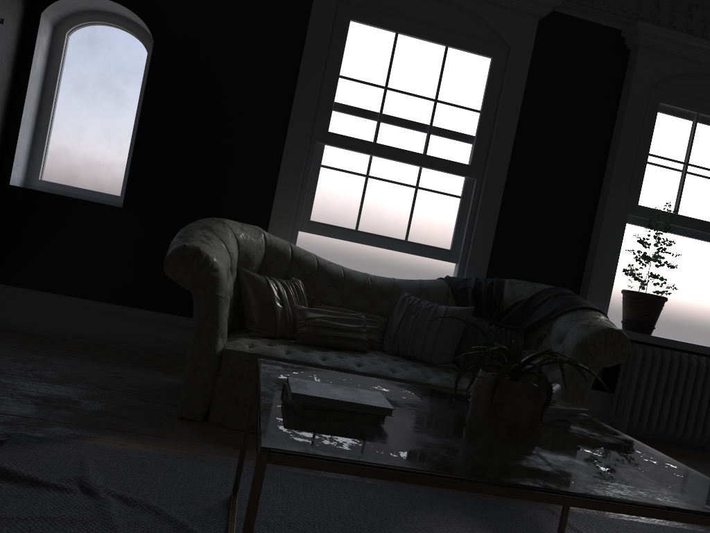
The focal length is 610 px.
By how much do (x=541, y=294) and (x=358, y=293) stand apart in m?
1.29

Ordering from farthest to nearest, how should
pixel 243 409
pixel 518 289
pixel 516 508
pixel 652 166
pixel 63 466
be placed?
pixel 652 166, pixel 518 289, pixel 243 409, pixel 516 508, pixel 63 466

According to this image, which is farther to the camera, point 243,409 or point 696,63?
point 696,63

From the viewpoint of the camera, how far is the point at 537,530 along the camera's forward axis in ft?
8.98

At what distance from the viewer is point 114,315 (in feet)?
15.8

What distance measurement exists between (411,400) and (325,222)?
9.74 ft

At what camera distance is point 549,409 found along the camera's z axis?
219cm

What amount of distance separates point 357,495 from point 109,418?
1336 mm

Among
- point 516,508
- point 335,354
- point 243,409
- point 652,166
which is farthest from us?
point 652,166

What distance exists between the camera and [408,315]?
13.9 feet

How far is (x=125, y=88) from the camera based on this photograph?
16.6 feet

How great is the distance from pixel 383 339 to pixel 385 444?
269 cm

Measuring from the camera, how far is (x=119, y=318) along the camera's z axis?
4806 millimetres

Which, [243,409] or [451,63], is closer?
[243,409]

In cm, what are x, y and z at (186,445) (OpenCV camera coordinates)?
(-81, 80, 294)

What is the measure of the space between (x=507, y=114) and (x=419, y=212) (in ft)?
3.57

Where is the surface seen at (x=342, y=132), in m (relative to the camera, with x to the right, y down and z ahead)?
(-0.10, -1.17, 4.94)

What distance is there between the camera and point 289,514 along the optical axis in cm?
239

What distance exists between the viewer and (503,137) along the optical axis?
5.09 metres

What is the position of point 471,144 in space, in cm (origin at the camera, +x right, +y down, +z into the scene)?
(97, -112, 511)

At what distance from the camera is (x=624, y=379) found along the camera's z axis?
5.28 meters

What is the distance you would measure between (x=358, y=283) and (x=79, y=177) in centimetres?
252
